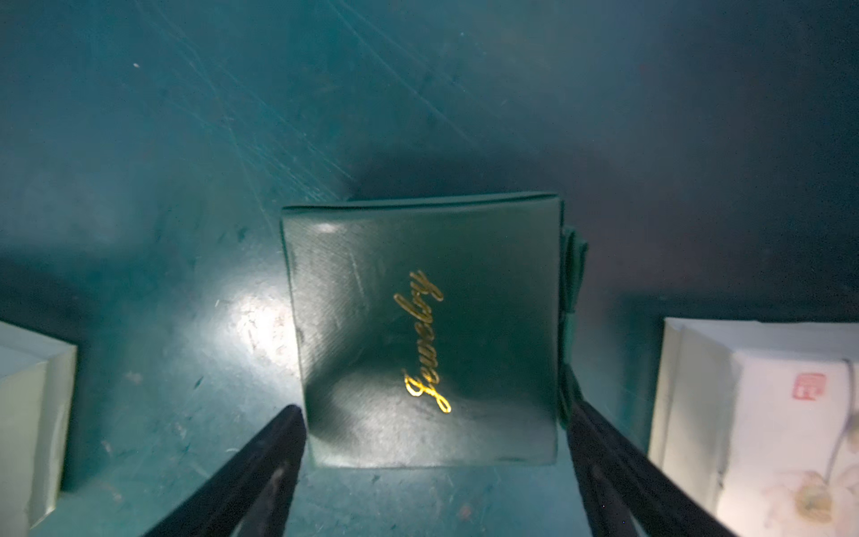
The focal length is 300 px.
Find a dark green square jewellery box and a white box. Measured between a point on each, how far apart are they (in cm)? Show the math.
Dark green square jewellery box: at (431, 286), depth: about 8.9 cm
White box: at (756, 429), depth: about 9.5 cm
Difference in the image plane: about 11.2 cm
Depth difference = 9.5 - 8.9 = 0.6 cm
Distance = sqrt(difference in the image plane^2 + depth difference^2) = sqrt(11.2^2 + 0.6^2) = 11.2 cm
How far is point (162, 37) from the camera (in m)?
0.118
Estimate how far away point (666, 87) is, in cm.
11.4
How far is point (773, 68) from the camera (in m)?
0.112
